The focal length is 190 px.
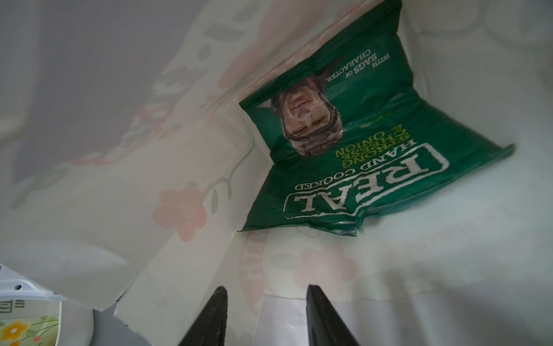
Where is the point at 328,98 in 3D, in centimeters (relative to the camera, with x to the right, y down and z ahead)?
(7.7, -10.2, 24.1)

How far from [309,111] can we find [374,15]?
10.6 centimetres

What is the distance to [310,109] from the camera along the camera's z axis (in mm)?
252

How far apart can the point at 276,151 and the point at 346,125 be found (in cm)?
10.2

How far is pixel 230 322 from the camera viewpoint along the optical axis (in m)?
0.20

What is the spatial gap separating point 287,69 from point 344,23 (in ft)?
0.23

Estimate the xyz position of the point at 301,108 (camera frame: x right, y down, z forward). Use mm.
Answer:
(45, -94, 253)

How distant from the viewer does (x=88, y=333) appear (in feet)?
1.56

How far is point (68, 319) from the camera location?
0.45 metres

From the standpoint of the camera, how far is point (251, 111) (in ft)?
0.88

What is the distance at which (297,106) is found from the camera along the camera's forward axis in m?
0.25

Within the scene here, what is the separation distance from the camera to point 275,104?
0.26 metres

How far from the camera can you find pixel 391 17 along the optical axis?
0.20 metres

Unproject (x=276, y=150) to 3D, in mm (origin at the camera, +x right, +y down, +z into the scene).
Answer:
(16, -50, 295)

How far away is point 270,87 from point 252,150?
0.08 meters

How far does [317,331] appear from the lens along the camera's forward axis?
7.4cm

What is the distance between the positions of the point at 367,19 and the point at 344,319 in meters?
0.29
